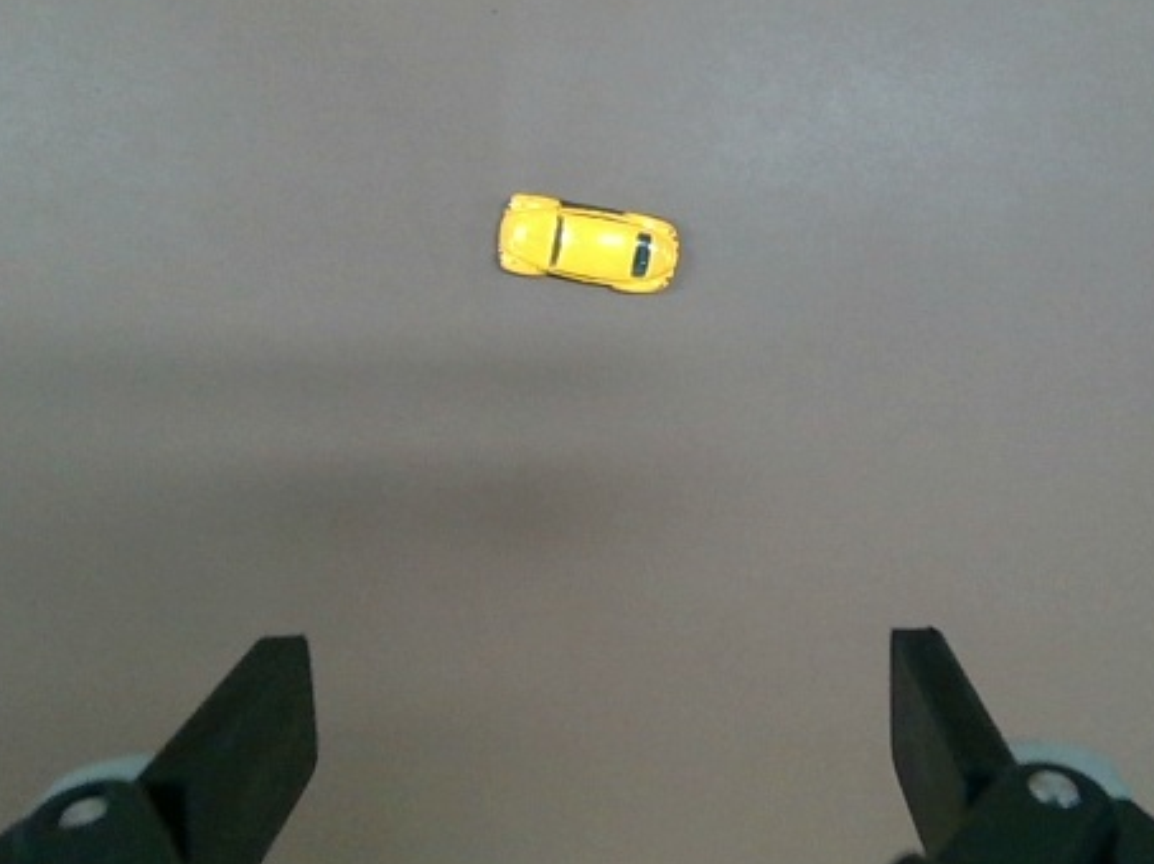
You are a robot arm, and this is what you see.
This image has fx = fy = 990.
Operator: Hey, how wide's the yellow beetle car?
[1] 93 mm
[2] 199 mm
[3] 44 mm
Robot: 3
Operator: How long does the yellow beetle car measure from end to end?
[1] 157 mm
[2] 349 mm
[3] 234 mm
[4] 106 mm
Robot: 4
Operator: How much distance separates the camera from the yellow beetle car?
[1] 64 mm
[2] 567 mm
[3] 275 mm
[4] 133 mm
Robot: 2
